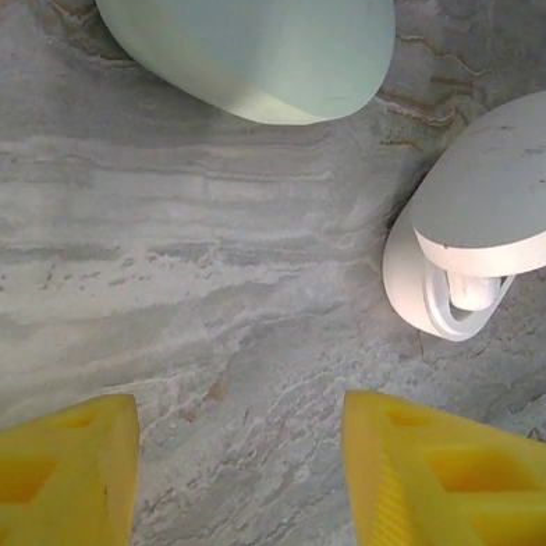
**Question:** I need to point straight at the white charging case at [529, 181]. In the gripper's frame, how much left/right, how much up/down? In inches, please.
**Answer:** It's 2.4 in right and 1.2 in up in the gripper's frame.

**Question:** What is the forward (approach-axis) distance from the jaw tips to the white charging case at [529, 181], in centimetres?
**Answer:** 3.7 cm from the fingertips.

